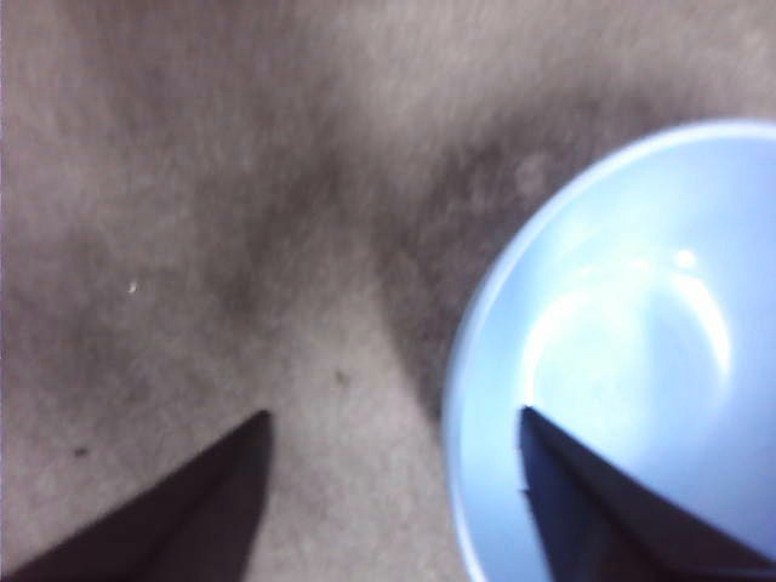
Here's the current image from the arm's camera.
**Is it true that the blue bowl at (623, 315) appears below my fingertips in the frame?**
No.

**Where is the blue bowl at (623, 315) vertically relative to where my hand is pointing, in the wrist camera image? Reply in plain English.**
You need 0.6 cm up.

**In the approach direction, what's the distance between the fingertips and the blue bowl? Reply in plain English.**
Roughly 4.8 cm ahead of the tips.

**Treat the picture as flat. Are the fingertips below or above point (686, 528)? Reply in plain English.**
The fingertips appear above point (686, 528) in the picture.

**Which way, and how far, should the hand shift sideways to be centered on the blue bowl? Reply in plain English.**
6.7 cm right to line up with the blue bowl.

